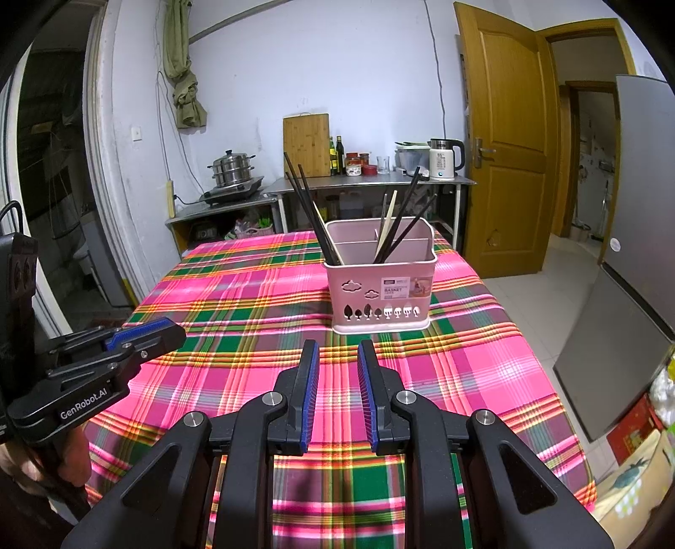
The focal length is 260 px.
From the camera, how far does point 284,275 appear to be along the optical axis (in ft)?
1.78

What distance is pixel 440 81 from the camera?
4.255 ft

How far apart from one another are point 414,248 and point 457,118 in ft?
5.72

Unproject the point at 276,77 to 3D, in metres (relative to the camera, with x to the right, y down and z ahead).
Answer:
(-0.406, -1.409, 1.329)

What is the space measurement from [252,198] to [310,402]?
1.46m

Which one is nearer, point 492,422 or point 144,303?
point 492,422

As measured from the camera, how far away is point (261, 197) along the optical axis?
135.1 centimetres

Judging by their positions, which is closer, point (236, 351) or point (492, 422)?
point (492, 422)

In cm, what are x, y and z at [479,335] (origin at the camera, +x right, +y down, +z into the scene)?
(21.0, 7.5, 33.6)

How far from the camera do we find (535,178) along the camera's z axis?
1.29 m

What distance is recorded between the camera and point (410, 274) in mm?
325

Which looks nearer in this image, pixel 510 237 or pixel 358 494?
pixel 358 494

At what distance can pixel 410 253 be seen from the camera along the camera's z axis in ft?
1.18

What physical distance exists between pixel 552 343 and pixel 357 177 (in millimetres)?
1565

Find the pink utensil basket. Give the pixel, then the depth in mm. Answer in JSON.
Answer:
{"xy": [382, 296], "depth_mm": 346}

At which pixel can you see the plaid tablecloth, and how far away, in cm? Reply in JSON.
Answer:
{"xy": [236, 304], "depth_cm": 46.9}

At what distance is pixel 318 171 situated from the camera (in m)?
1.61

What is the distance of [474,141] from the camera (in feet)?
3.96

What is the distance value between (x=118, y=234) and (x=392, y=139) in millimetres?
1808
